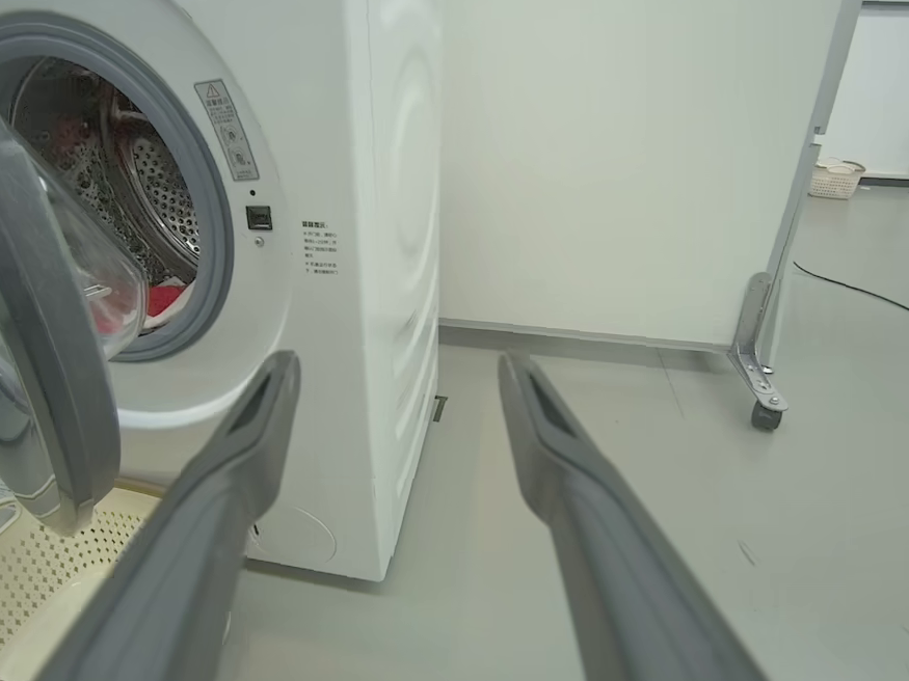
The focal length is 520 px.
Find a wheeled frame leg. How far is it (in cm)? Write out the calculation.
Position in the image: (766, 417)
Endpoints: (746, 292), (764, 430)
Apparent size = sqrt((764 - 746)**2 + (430 - 292)**2) = 139 px
Real size ~ 24.8 cm
Distance from the camera = focal length * real size / apparent size = 520 * 24.8 / 139 = 92.8 cm
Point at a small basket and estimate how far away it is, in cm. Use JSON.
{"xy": [834, 179], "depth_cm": 202.3}
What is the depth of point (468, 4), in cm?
78.6
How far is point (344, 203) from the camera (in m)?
0.394
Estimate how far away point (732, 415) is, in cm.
91.5
